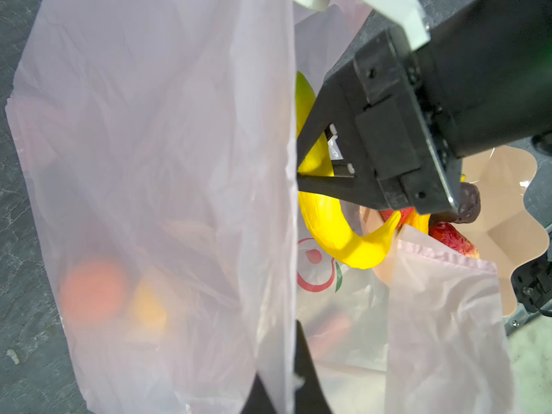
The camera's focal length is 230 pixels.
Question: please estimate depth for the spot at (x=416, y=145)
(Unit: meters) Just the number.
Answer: 0.09

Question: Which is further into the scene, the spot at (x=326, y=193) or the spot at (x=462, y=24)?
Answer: spot at (x=326, y=193)

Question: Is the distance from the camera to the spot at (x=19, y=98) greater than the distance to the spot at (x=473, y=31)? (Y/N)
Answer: Y.

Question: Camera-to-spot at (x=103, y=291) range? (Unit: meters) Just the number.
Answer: 0.27

